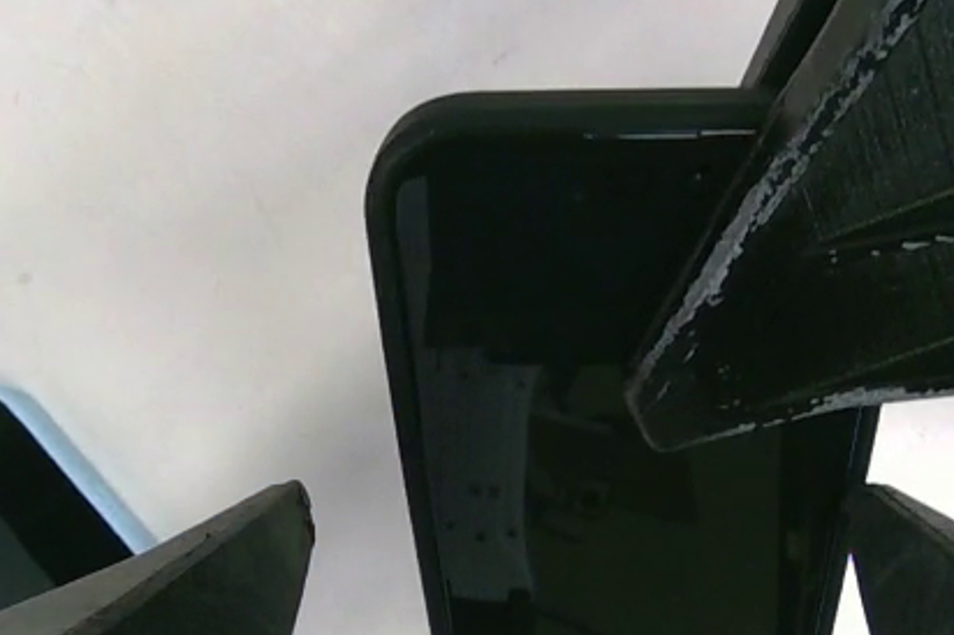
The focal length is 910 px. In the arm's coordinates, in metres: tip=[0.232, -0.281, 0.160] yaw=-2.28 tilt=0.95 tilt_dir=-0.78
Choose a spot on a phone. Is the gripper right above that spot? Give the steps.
Phone: pixel (633, 599)
Going straight down, the gripper lands at: (578, 503)
Offset right in the image ≈ 0.011 m
Offset up in the image ≈ -0.017 m
Image right, in the arm's axes = (cos(yaw), sin(yaw)) = (cos(-2.28), sin(-2.28)) = (-0.651, -0.759)
Image up, in the arm's axes = (-sin(yaw), cos(yaw)) = (0.759, -0.651)
Move = offset right · image right + offset up · image up = 0.011 · (-0.651, -0.759) + (-0.017) · (0.759, -0.651) = (-0.020, 0.003) m
Target = tip + move = (0.232, -0.281) + (-0.020, 0.003) = (0.212, -0.278) m
Length of the move = √((-0.020)² + 0.003²) = 0.02022 m
Lined up (within 0.02 m)? 0.02022 ≥ 0.02, so no
